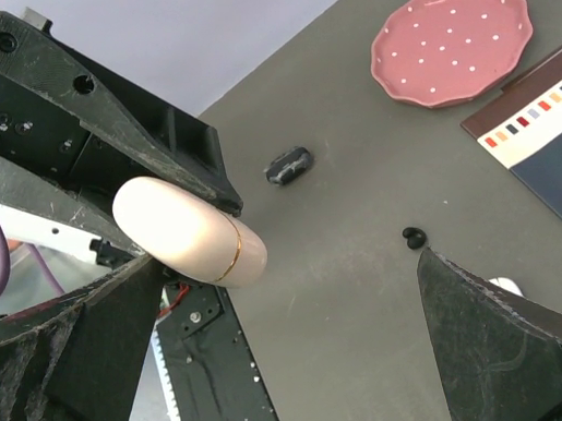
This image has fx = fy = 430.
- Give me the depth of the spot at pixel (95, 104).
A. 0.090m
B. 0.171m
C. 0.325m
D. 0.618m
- B
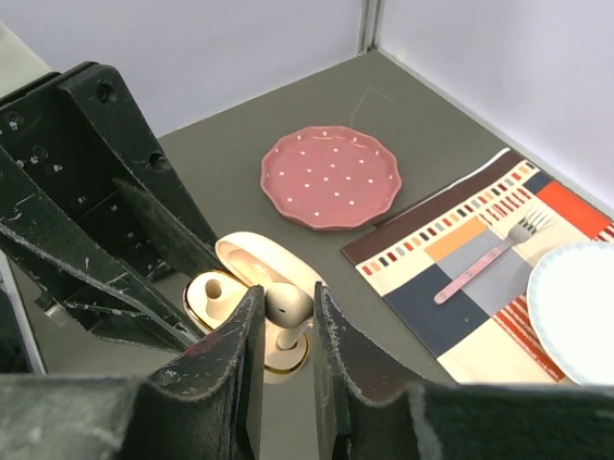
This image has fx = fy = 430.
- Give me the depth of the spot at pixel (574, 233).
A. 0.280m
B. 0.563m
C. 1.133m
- B
